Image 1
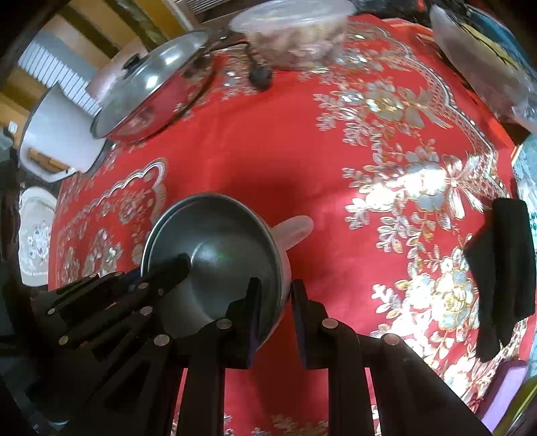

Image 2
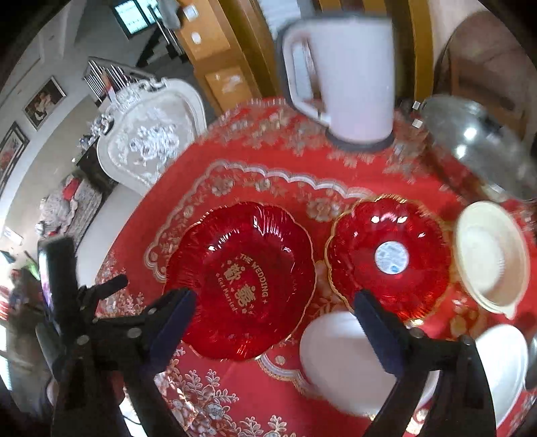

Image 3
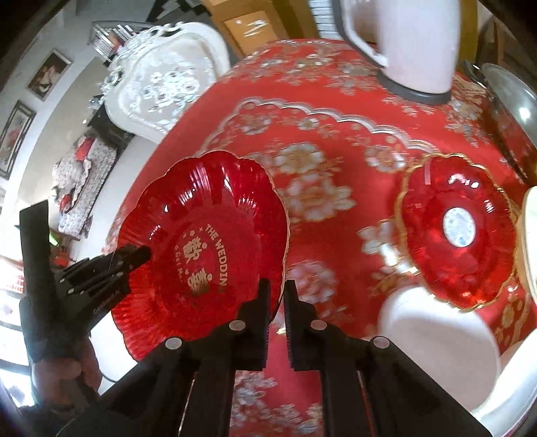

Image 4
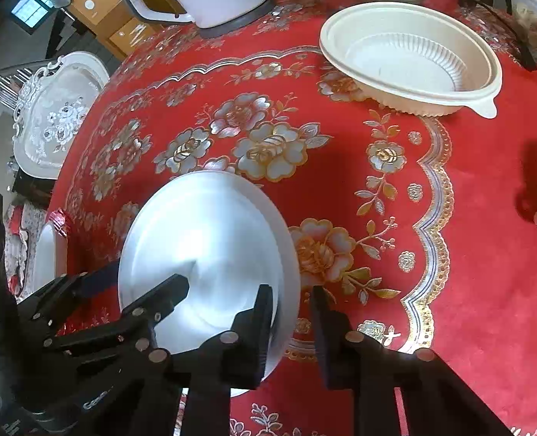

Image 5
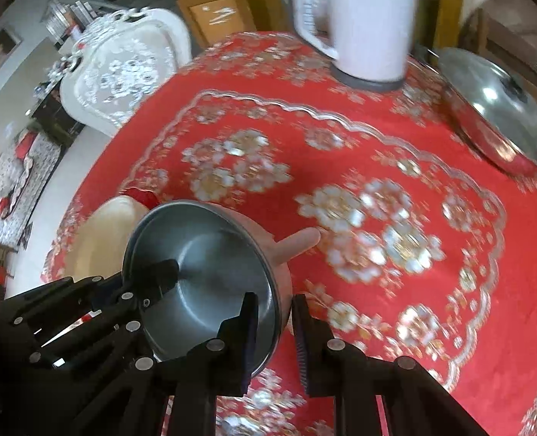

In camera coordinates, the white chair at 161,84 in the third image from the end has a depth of 52.2 cm.
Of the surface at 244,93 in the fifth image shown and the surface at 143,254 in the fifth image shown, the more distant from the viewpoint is the surface at 244,93 in the fifth image shown.
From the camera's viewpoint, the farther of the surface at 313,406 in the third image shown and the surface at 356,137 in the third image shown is the surface at 356,137 in the third image shown.
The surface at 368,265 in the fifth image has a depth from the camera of 22.6 cm.
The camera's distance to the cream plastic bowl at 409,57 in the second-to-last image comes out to 15.8 cm.
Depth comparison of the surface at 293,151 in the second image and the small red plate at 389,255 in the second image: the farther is the surface at 293,151 in the second image.
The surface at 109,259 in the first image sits 24.9 cm from the camera.
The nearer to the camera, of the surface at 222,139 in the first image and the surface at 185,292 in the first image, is the surface at 185,292 in the first image.
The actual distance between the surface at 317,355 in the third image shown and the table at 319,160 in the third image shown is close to 22.1 cm.
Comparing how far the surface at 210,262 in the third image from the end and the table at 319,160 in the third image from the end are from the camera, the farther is the table at 319,160 in the third image from the end.
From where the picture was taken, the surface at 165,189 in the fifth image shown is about 32.9 cm away.
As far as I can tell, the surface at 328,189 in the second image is 31.0 cm from the camera.
